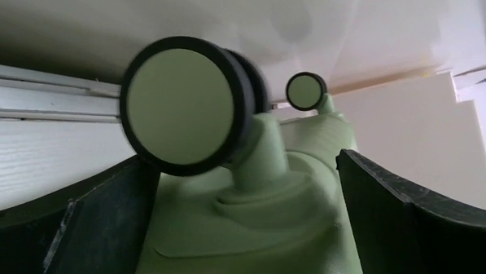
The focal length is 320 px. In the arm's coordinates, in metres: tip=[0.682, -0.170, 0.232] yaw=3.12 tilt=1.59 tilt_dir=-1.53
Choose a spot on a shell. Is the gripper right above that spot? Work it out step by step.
Shell: at (251, 262)
Where the gripper would land: (248, 155)
Gap right in the image ≈ 0.018 m
Gap up in the image ≈ -0.042 m
Image right, in the arm's axes = (cos(yaw), sin(yaw)) = (cos(3.12), sin(3.12)) = (-1.000, 0.022)
Image up, in the arm's axes = (-sin(yaw), cos(yaw)) = (-0.022, -1.000)
Move = gap right * image right + gap up * image up = 0.018 * (-1.000, 0.022) + (-0.042) * (-0.022, -1.000) = (-0.017, 0.042) m
New position = tip + move = (0.682, -0.170) + (-0.017, 0.042) = (0.665, -0.128) m
Length of the move = sqrt((-0.017)^2 + 0.042^2) = 0.045 m
Lined up (within 0.02 m)? 0.045 >= 0.02, so no
